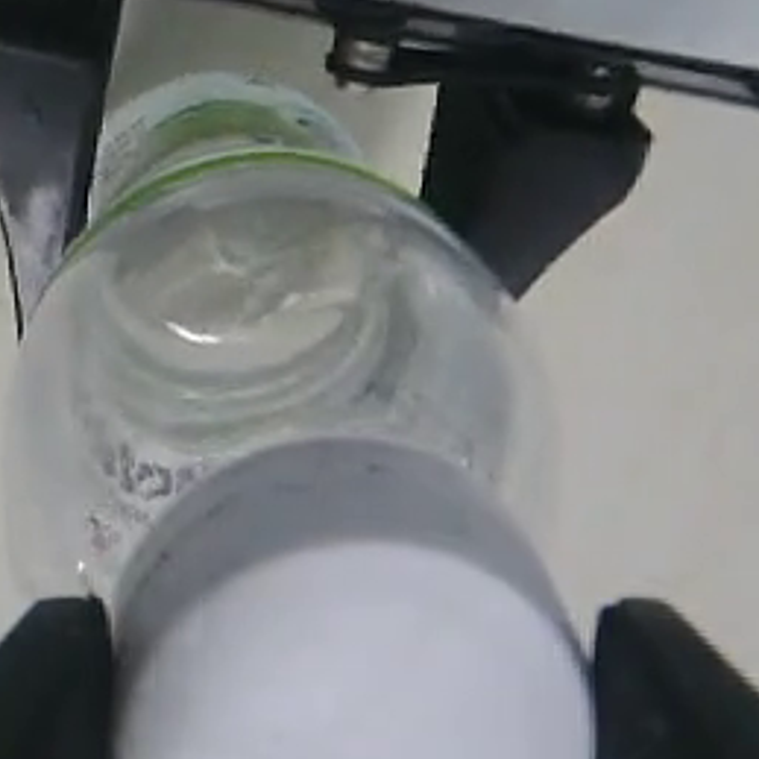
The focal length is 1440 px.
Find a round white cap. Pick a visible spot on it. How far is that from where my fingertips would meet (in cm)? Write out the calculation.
Where the fingertips would meet: pixel (358, 711), depth: about 12.0 cm
Round white cap: pixel (353, 737), depth: about 10.0 cm
Forward = object depth - fingertip depth = 10.0 - 12.0 = -2.0 cm
Right of the fingertips: about -0.1 cm
Down from the fingertips: about -0.4 cm
Distance = sqrt(forward^2 + right^2 + down^2) = sqrt((-2.0)^2 + (-0.1)^2 + (-0.4)^2) = 2.0 cm
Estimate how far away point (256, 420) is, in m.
0.164
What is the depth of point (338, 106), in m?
0.348
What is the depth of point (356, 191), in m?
0.183
